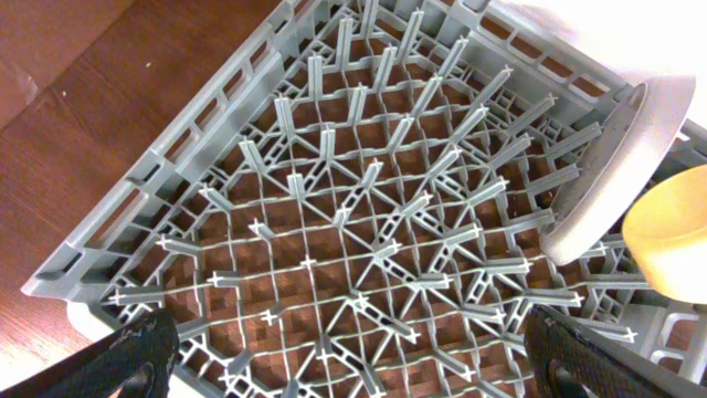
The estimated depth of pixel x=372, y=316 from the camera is 370 millimetres.
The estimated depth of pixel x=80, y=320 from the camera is 335 millimetres.
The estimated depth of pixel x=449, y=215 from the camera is 406 millimetres.
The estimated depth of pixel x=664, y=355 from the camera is 332 millimetres.
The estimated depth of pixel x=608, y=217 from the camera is 252 millimetres.
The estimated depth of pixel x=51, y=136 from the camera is 394 millimetres.
